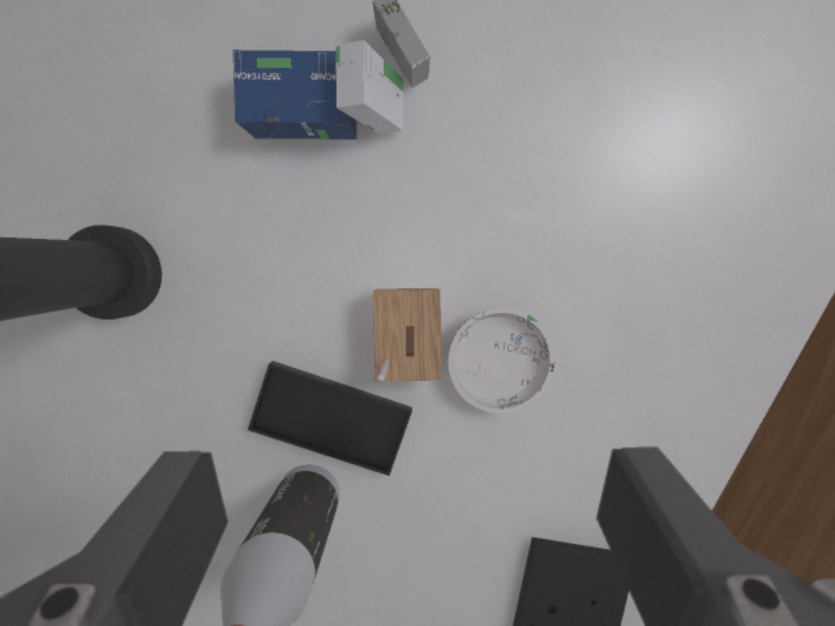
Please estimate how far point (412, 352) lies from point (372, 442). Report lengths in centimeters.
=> 11
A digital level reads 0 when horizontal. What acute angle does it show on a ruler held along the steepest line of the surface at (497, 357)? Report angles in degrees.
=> 0
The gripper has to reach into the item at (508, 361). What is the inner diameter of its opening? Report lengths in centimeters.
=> 9
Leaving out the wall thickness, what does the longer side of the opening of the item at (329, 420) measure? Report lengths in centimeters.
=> 14
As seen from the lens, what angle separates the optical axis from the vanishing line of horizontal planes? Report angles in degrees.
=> 85
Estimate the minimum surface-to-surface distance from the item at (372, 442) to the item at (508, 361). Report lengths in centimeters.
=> 5
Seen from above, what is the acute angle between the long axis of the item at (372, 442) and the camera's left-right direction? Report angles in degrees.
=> 19
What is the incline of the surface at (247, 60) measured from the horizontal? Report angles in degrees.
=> 0
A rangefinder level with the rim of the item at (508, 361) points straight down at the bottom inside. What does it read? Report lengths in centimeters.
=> 2
